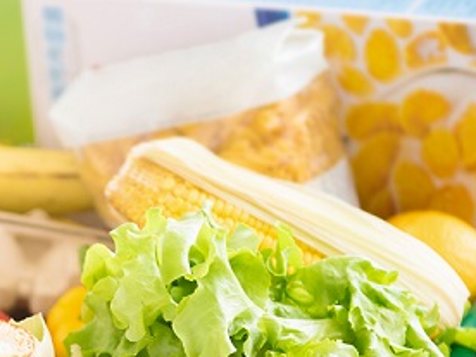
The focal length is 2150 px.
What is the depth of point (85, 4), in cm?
119.0
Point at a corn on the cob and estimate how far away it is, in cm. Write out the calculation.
Location: (278, 204)
Edges: (126, 159), (468, 290)
Span in pixels = √((468 - 126)² + (290 - 159)²) = 366 px
Physical span ≈ 18.4 cm
Depth = focal length · physical span / span in pixels = 2150 · 18.4 / 366 = 108.1 cm
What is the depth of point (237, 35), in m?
1.155
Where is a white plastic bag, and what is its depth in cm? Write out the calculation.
Location: (216, 107)
Edges: (50, 111), (337, 107)
Span in pixels = √((337 - 50)² + (111 - 107)²) = 287 px
Physical span ≈ 15.2 cm
Depth = focal length · physical span / span in pixels = 2150 · 15.2 / 287 = 113.9 cm
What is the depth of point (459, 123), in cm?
113.7
